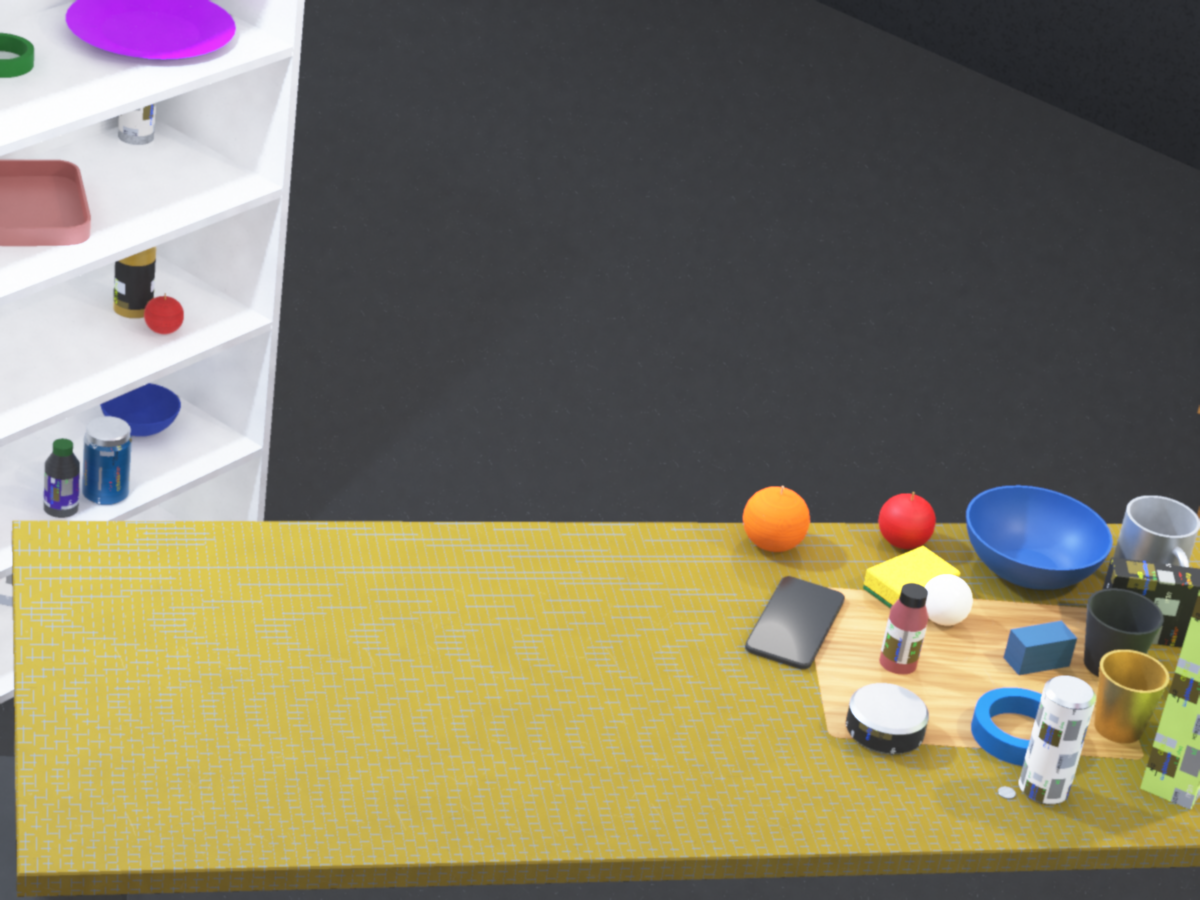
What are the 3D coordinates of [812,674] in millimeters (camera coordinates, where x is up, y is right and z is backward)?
(-244, 231, -3053)

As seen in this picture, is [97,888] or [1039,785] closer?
[97,888]

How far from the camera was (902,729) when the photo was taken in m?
2.934

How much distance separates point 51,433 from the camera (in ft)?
14.294

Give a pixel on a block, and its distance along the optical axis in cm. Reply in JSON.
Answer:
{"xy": [1040, 648], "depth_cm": 309.0}

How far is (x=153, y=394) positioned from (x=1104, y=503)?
1.736m

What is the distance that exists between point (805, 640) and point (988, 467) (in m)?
2.075

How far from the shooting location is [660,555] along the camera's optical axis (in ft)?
10.525

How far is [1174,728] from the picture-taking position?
290.4cm

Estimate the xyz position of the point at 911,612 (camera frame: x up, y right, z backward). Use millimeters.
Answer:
(-176, 337, -3035)

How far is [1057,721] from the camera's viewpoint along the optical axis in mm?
2855

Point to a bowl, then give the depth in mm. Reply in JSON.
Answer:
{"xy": [1037, 536], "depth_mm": 3322}

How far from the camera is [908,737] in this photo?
2.938 metres

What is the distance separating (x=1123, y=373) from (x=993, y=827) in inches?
106.80

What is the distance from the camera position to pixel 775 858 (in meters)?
2.791

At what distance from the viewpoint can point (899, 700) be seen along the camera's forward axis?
2.974m

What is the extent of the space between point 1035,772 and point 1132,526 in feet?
1.448

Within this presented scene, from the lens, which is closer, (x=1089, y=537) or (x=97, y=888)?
(x=97, y=888)

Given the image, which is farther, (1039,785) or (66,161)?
(66,161)
